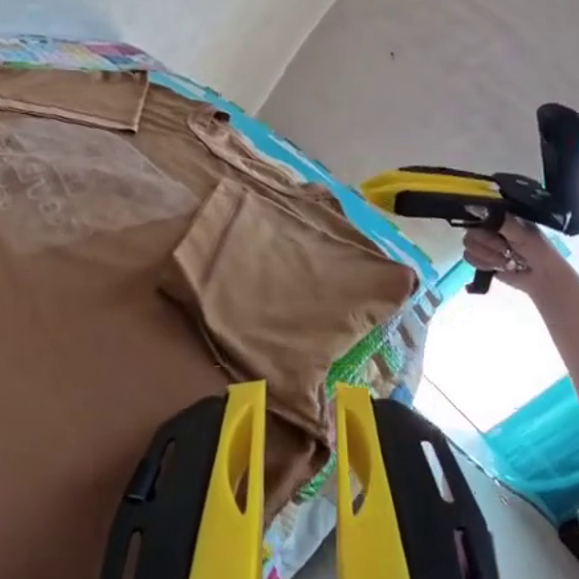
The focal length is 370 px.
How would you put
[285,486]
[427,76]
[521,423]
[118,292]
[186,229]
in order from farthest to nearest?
[521,423], [427,76], [186,229], [118,292], [285,486]

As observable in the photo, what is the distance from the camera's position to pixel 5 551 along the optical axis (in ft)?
0.304

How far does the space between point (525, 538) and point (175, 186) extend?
2.147 meters

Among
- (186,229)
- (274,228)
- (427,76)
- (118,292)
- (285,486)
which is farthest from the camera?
(427,76)

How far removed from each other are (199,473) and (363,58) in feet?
5.428

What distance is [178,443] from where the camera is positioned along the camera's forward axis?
0.290 feet

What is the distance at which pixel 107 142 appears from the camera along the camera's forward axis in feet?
1.208

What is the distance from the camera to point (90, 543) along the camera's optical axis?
0.113 m

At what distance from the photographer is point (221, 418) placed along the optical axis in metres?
0.097

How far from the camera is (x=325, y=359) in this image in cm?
26.0

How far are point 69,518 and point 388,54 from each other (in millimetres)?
1659

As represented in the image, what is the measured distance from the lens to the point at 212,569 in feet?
0.185

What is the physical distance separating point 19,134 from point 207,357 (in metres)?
0.306

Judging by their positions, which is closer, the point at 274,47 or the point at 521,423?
the point at 274,47

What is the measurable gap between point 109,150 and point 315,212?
0.848 feet

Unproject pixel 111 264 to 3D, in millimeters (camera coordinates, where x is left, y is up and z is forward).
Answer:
(119, 21, 239)

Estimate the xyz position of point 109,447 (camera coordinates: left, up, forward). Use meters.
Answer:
(0.085, -0.069, 0.150)

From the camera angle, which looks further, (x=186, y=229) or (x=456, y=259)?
(x=456, y=259)

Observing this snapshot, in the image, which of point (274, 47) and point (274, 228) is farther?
point (274, 47)

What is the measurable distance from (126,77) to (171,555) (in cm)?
68.0

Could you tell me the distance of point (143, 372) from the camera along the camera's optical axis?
0.191 metres

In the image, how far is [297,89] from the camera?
151.4cm

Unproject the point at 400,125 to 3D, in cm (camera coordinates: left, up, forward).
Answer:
(-42.0, 66.1, 138.4)
